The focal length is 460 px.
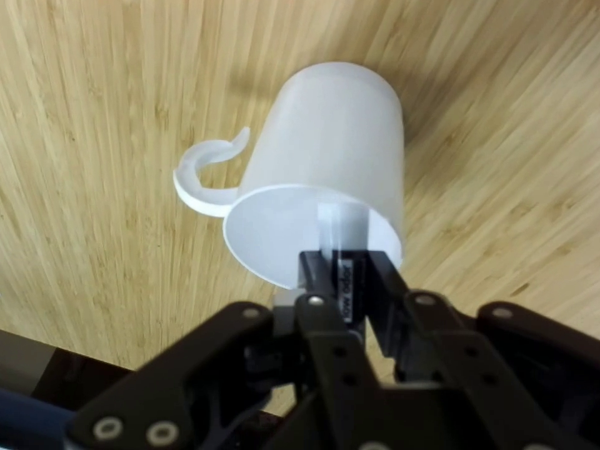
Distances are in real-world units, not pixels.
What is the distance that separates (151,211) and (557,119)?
0.834 feet

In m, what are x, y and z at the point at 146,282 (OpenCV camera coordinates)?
(-0.143, 0.053, 0.417)

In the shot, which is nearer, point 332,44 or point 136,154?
point 332,44

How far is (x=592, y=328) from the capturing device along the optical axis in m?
0.340

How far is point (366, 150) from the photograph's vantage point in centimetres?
17.0

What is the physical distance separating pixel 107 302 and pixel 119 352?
0.152 meters

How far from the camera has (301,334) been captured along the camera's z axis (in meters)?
0.109

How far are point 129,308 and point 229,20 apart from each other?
0.354 m

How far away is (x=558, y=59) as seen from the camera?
0.651 feet

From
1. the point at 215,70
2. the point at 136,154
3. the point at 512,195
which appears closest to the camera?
the point at 215,70

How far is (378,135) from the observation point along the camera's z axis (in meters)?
0.181

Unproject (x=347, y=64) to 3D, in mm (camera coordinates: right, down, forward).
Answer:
(21, -73, 211)

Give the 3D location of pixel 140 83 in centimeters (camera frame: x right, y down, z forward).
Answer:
(-8.5, -7.6, 24.0)

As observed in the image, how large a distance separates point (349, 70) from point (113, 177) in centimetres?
18.3

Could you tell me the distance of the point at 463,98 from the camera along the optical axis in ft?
0.719

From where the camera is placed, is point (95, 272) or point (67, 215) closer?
point (67, 215)

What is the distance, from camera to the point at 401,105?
22.7 centimetres

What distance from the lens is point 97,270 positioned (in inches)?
16.51

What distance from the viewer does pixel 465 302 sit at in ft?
1.130

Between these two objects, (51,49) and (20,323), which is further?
(20,323)

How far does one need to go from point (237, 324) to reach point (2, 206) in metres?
0.344

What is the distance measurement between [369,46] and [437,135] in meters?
0.060

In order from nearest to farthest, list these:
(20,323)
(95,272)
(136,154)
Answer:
(136,154) → (95,272) → (20,323)
